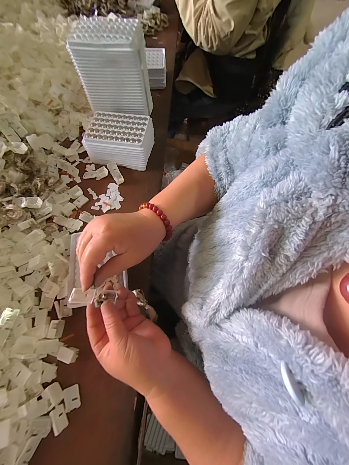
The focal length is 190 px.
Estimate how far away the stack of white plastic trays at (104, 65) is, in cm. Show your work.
Endpoints: (110, 15), (110, 112)
True size: about 21.1 cm
Size in the image = 112 - 15 = 97 px
Depth = focal length * true size / size in the image = 190 * 21.1 / 97 = 41.3 cm
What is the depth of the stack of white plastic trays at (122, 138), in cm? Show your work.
Endpoints: (82, 141), (154, 141)
True size: about 16.1 cm
Size in the image = 154 - 82 = 72 px
Depth = focal length * true size / size in the image = 190 * 16.1 / 72 = 42.5 cm
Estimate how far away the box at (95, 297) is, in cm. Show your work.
Endpoints: (69, 297), (117, 297)
True size: about 6.1 cm
Size in the image = 117 - 69 = 48 px
Depth = focal length * true size / size in the image = 190 * 6.1 / 48 = 24.1 cm
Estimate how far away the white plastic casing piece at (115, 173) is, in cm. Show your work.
Endpoints: (110, 162), (121, 184)
True size: about 5.3 cm
Size in the image = sqrt((121 - 110)^2 + (184 - 162)^2) = 25 px
Depth = focal length * true size / size in the image = 190 * 5.3 / 25 = 40.3 cm
